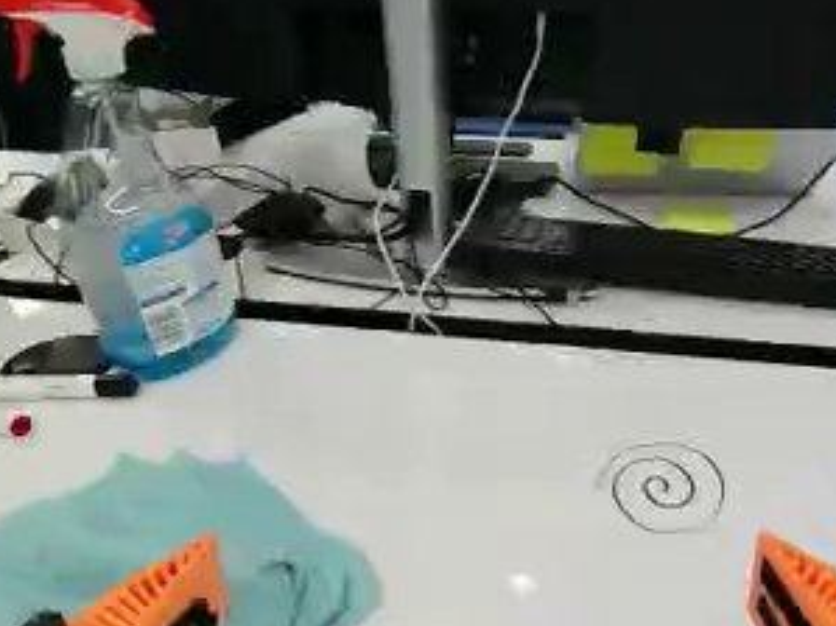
Operator: Which piece, left or right, would the dark spiral drawing land in if the picture were sliced top to bottom at a point between the dark spiral drawing and the spray bottle near (166,258)?
A. left
B. right
Robot: B
Operator: With a barrier placed midway between the spray bottle near (166,258) and the dark spiral drawing, which side of it in the image, left or right, would the arm reach to grab the spray bottle near (166,258)?
A. right
B. left
Robot: B
Operator: In pixel coordinates where y counts downward from the top row, which of the dark spiral drawing or the spray bottle near (166,258) has the larger y value?
A. the spray bottle
B. the dark spiral drawing
Robot: B
Operator: For someone behind the camera facing the same way, is the towel near (261,577) on their right-hand side?
A. yes
B. no
Robot: B
